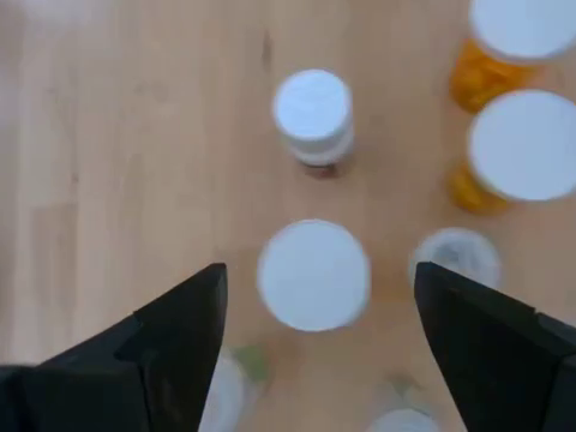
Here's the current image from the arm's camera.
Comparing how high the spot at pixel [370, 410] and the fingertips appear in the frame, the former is lower.
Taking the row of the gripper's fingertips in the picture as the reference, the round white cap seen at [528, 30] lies above it.
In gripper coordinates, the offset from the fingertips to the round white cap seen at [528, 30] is 8.1 centimetres right, 7.1 centimetres up and 7.1 centimetres forward.
